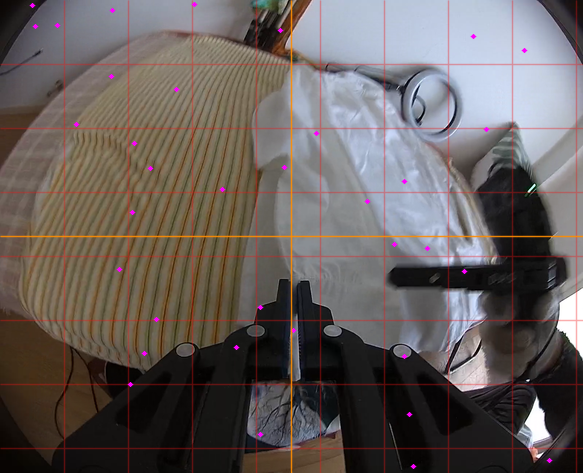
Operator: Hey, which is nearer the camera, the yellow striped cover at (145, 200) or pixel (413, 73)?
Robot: yellow striped cover at (145, 200)
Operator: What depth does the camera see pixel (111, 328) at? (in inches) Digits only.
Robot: 3.8
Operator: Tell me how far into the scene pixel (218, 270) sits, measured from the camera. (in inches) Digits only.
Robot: 5.8
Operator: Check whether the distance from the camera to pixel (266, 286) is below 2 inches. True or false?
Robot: False
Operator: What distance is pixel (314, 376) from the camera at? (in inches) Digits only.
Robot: 2.5
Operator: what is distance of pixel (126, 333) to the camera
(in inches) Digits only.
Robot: 4.0
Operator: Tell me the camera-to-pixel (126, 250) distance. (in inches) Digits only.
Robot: 4.9
